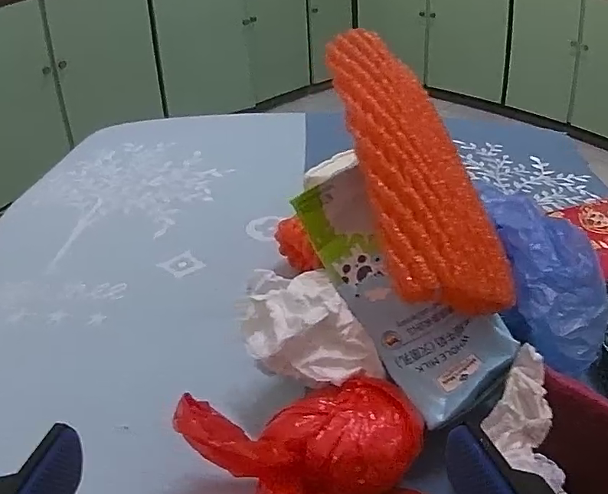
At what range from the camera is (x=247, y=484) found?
165mm

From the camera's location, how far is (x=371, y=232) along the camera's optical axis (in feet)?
0.687

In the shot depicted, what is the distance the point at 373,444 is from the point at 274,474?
0.108 ft

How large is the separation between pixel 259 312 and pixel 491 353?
0.304ft

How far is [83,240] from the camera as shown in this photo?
0.321 metres

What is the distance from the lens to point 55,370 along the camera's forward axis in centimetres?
21.4

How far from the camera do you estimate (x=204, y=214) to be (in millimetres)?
346

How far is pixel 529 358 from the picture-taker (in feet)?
0.491

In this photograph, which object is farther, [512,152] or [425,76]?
[425,76]

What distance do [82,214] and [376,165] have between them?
10.98 inches

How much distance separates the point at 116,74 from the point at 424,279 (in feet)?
5.685

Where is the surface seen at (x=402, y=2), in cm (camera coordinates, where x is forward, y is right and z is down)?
(228.3, 55.5, -133.9)

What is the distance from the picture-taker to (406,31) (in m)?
2.362

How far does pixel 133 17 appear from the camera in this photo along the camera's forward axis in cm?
153.1

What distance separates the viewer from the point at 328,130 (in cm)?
48.8

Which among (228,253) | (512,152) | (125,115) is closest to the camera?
(228,253)

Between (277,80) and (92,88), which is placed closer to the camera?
(92,88)

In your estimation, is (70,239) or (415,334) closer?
(415,334)

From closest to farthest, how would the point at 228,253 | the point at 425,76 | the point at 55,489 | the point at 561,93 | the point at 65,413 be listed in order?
the point at 55,489
the point at 65,413
the point at 228,253
the point at 561,93
the point at 425,76

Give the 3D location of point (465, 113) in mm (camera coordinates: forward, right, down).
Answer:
(2199, 812, -676)

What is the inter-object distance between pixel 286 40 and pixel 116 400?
2.260m

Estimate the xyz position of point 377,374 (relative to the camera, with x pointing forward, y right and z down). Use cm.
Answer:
(17.2, 2.8, 4.8)

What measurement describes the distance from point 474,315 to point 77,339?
7.95 inches
